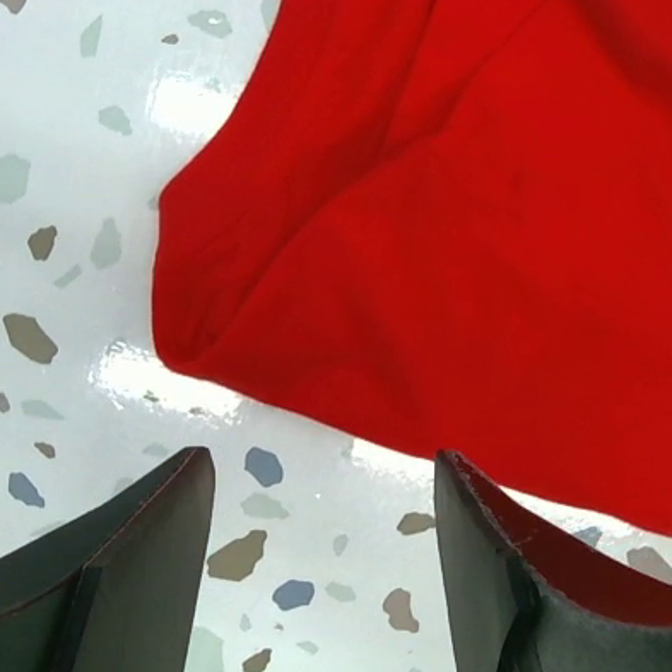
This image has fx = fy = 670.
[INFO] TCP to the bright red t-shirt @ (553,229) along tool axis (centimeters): 9.2
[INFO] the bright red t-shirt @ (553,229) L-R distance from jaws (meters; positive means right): +0.072
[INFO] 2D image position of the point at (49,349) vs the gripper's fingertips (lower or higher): higher
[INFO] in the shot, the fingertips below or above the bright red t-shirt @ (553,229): below
